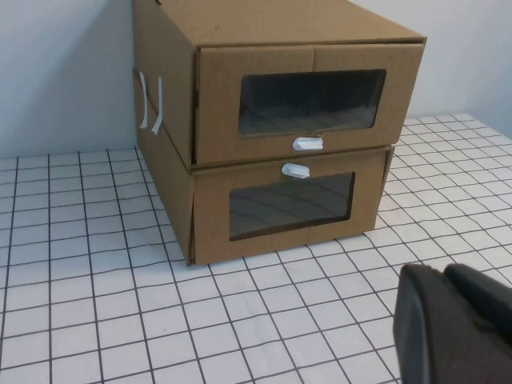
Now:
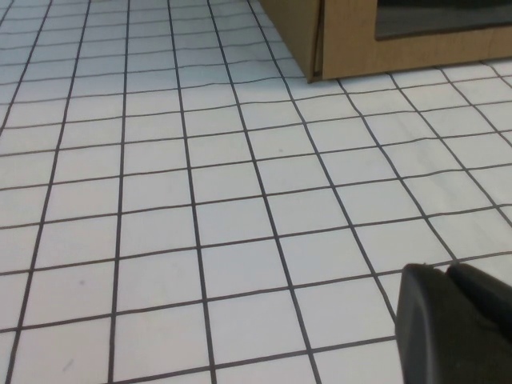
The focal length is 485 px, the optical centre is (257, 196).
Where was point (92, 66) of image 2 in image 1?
[22, 254]
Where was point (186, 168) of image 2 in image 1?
[97, 349]
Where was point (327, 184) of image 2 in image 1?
[194, 357]
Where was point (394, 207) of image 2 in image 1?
[235, 373]
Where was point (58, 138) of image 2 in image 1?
[2, 327]
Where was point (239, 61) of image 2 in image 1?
[137, 245]
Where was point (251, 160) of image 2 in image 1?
[143, 339]
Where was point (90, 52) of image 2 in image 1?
[21, 239]
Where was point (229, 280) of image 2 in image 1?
out of view
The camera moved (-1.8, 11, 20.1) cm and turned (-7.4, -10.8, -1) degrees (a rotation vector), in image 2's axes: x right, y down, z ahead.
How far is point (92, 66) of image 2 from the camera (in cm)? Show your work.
Same point in image 1: (22, 254)
Lens distortion: small
With the camera's turn undone = (22, 254) rotated by (7.4, 10.8, 1) degrees = (127, 186)
Disparity in y = 186 - 66 = 120 px
Pixels from centre = 186 - 196 = -10 px
Depth = (focal length * move down - pixels from centre * move ahead) / disparity = (485 * 11 - (-10) * 20.1) / 120 = (5335 - (-201)) / 120 = 5536 / 120 = 46.1 cm
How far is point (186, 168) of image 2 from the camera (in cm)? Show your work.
Same point in image 1: (97, 349)
Lens distortion: small
With the camera's turn undone = (97, 349) rotated by (7.4, 10.8, 1) degrees = (195, 276)
Disparity in y = 276 - 168 = 108 px
Pixels from centre = 276 - 196 = 80 px
Depth = (focal length * move down - pixels from centre * move ahead) / disparity = (485 * 11 - 80 * 20.1) / 108 = (5335 - 1608) / 108 = 3727 / 108 = 34.5 cm
